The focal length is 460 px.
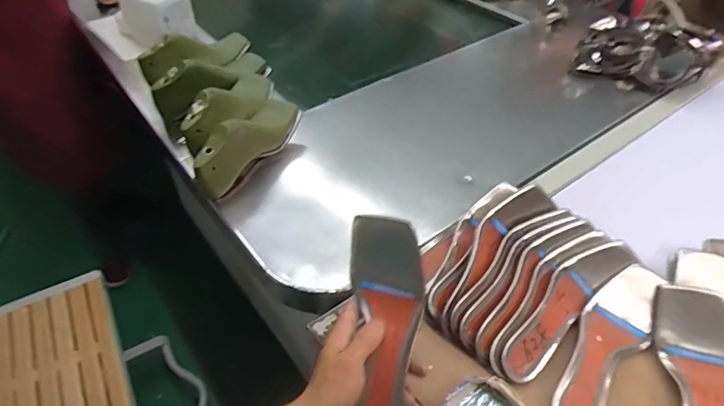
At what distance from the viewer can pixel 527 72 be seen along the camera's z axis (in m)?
1.244

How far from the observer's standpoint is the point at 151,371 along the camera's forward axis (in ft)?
3.890

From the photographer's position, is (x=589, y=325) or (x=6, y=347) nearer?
(x=589, y=325)

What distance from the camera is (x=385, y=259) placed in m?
0.470

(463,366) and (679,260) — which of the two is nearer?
(463,366)

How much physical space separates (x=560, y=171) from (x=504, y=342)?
1.221 ft

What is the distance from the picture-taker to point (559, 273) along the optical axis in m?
0.564

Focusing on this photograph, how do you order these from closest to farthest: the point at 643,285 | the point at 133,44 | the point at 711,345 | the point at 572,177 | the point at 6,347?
the point at 711,345 < the point at 643,285 < the point at 572,177 < the point at 6,347 < the point at 133,44

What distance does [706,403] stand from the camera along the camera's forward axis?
458 mm

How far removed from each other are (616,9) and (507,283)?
1.285 meters

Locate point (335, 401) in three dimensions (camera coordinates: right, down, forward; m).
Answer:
(-0.024, 0.178, 0.409)

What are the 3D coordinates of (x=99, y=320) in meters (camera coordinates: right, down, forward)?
(-0.511, 0.229, 0.890)

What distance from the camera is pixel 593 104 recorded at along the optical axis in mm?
1004

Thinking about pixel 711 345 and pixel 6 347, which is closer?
pixel 711 345

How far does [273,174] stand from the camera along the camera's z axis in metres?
0.794

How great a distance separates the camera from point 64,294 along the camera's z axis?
91.4 centimetres

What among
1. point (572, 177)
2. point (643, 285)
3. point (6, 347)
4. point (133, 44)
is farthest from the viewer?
point (133, 44)

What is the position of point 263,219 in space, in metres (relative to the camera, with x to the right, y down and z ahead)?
(-0.153, 0.027, 0.713)

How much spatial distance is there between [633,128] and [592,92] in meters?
0.179

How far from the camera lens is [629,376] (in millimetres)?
497

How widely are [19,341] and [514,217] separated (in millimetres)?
906

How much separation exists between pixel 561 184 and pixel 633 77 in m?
0.394

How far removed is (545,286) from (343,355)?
272 mm
